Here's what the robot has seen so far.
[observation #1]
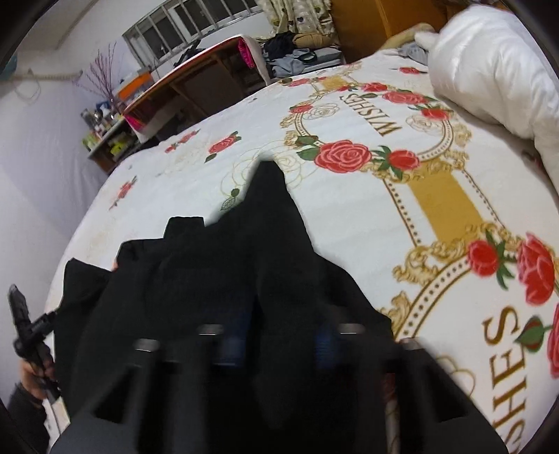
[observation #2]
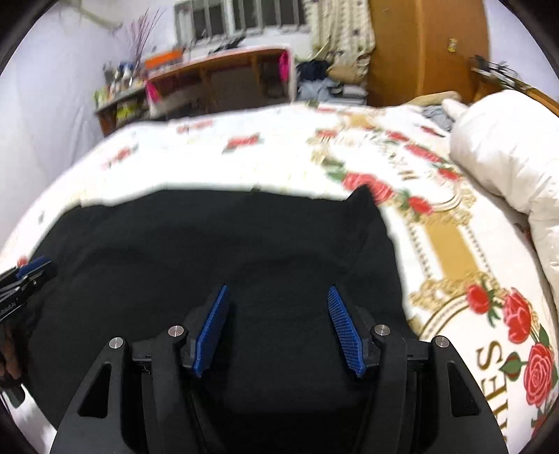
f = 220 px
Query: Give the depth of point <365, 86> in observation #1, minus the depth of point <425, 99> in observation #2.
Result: -214 mm
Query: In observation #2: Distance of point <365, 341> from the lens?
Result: about 67 mm
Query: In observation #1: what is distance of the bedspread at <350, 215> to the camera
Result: about 255 mm
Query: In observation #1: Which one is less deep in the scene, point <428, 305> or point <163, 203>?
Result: point <428, 305>
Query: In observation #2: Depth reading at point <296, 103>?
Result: about 863 mm
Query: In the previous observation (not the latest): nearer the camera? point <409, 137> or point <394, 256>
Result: point <394, 256>
